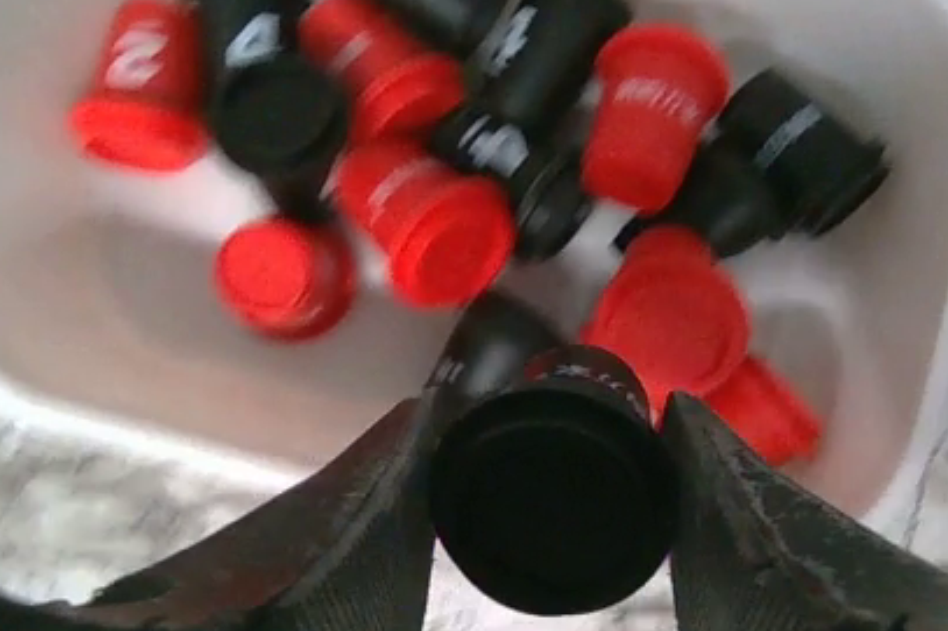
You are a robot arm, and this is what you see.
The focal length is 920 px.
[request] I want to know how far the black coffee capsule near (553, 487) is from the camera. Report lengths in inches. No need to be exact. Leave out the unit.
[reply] 5
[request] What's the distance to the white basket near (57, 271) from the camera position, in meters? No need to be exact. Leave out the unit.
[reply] 0.25
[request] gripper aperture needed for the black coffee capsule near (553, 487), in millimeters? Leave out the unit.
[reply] 34
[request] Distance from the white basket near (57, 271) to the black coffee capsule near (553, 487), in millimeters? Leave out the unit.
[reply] 192
